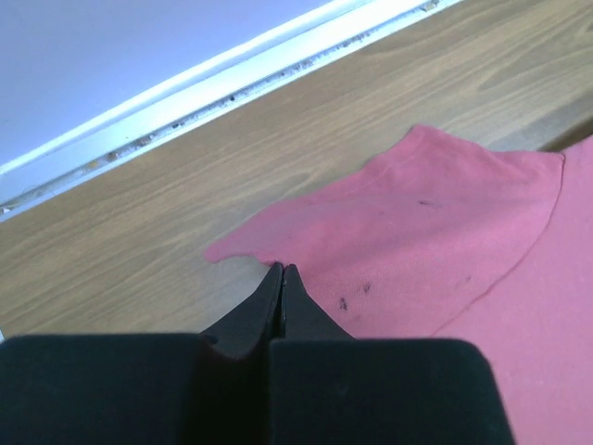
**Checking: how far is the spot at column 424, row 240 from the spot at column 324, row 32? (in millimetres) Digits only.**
178

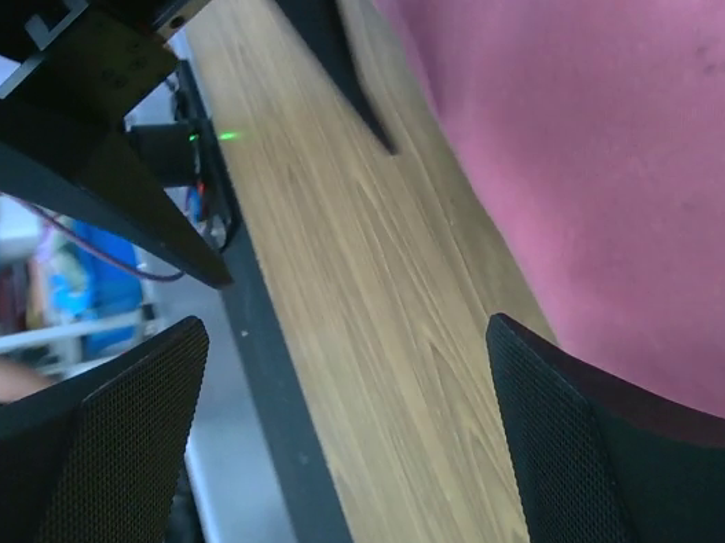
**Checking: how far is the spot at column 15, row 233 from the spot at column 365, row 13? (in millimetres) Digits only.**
2184

